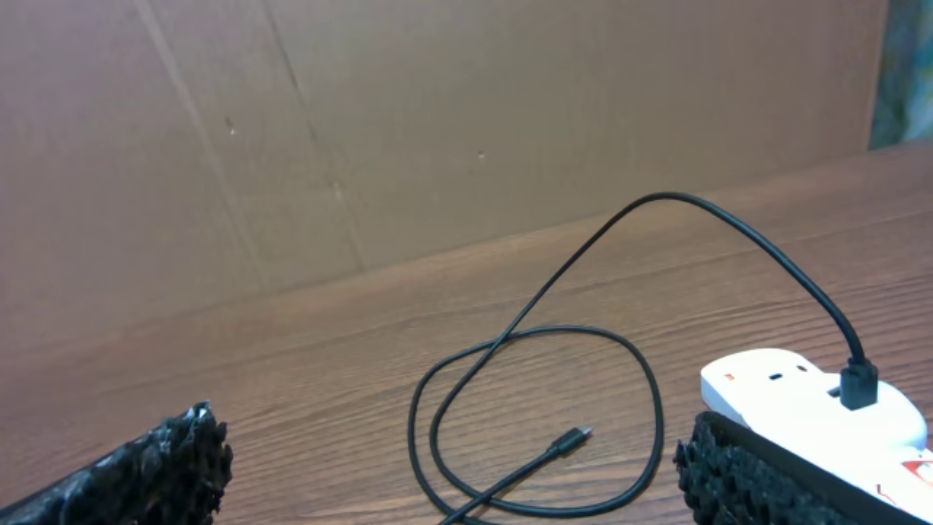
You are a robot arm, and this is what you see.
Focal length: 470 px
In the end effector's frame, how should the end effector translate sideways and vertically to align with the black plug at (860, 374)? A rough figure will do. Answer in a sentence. To line the gripper up with the black plug at (860, 374) in its own frame, it should move 18 cm right and 6 cm down.
